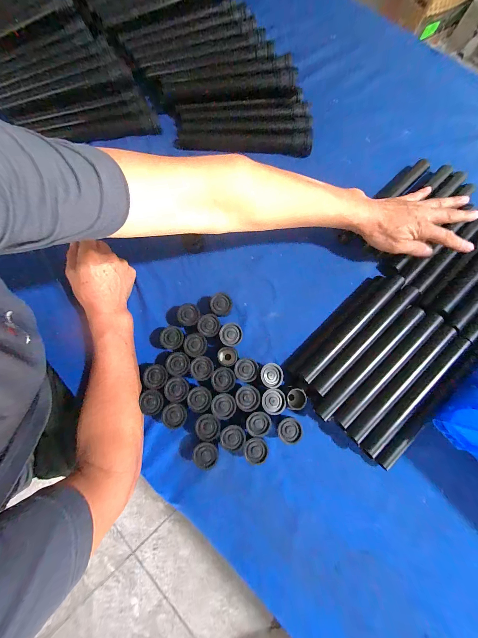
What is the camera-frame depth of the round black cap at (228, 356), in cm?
36.6
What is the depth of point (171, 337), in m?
0.35
